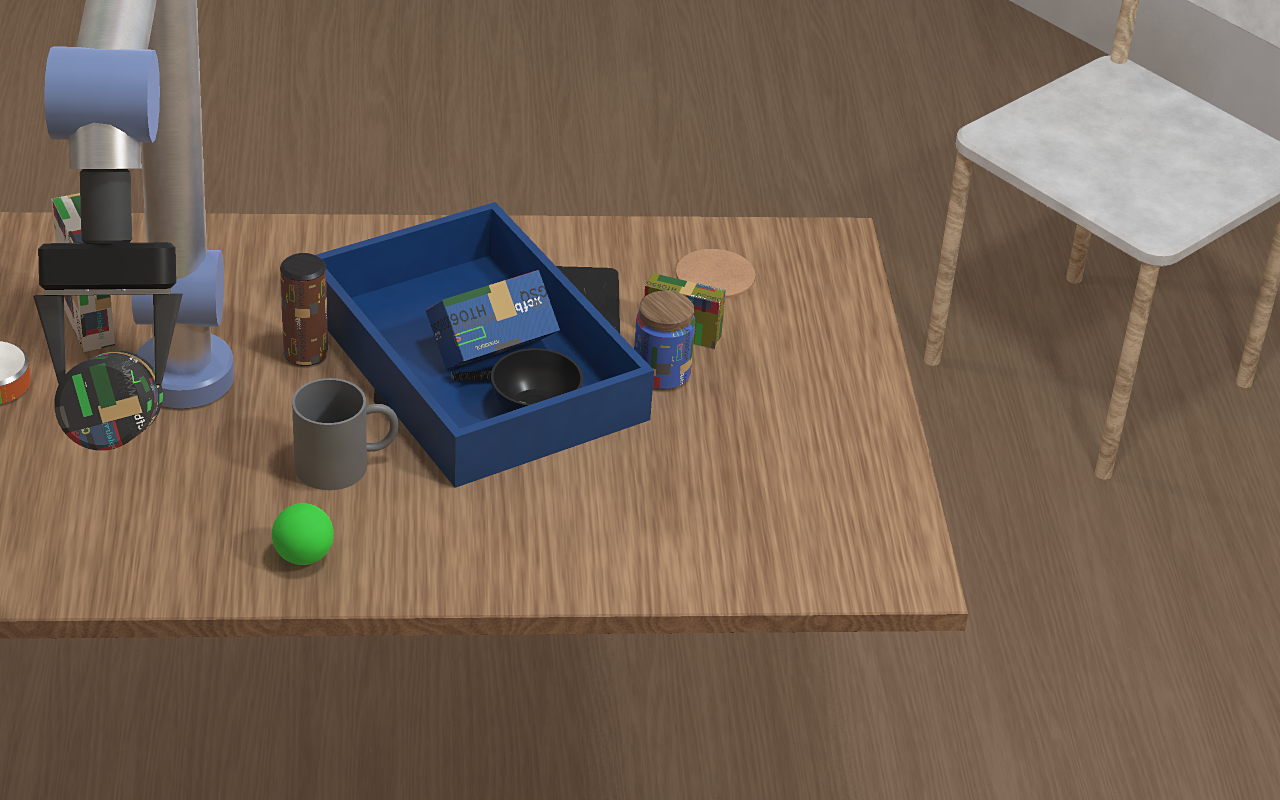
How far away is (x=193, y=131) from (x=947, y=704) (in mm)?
1533

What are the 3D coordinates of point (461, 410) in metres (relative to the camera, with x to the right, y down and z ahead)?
(-0.209, 0.012, 3.007)

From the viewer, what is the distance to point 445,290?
3.19m

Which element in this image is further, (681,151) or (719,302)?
(681,151)

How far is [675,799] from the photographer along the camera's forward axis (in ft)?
11.80

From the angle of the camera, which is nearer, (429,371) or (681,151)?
(429,371)

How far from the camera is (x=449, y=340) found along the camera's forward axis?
302.7 cm

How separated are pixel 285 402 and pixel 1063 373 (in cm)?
180.3

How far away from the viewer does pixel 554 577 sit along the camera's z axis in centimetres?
280.0

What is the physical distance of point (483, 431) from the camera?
9.435ft

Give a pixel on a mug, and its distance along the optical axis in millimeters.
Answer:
(334, 433), 2838 millimeters

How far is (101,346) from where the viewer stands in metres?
3.06

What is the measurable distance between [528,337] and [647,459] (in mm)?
217

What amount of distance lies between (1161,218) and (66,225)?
1.77 metres

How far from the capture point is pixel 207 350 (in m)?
2.98

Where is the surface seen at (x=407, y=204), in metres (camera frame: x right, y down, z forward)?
(-0.424, -0.356, 4.676)

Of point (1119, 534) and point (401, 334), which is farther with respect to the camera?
point (1119, 534)

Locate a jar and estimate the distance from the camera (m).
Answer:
(108, 400), 2.379 m

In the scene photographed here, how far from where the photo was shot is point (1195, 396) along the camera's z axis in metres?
4.37
